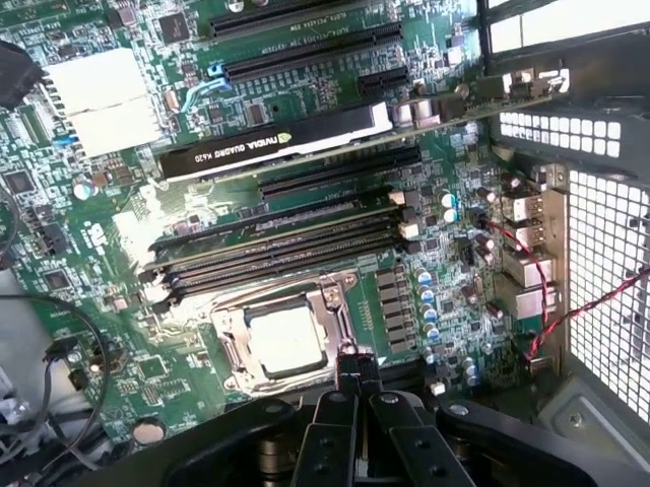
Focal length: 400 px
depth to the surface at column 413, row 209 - 21.5 cm
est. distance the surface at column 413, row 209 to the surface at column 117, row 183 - 16.1 cm
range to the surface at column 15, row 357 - 26.9 cm
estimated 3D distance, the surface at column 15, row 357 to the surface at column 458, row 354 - 30.3 cm
